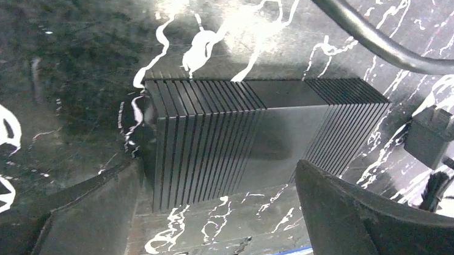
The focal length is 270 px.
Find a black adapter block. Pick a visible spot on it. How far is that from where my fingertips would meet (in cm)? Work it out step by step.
Where the fingertips would meet: pixel (218, 163), depth ≈ 14.9 cm
Black adapter block: pixel (438, 127), depth ≈ 22.3 cm
Forward = object depth - fingertip depth = 22.3 - 14.9 = 7.4 cm
Right of the fingertips ≈ 18.7 cm
Down from the fingertips ≈ -2.2 cm
Distance = sqrt(forward^2 + right^2 + down^2) = sqrt(7.4^2 + 18.7^2 + (-2.2)^2) = 20.2 cm
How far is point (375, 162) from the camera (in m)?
0.272
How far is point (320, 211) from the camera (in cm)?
11.1
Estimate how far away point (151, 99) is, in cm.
11.3
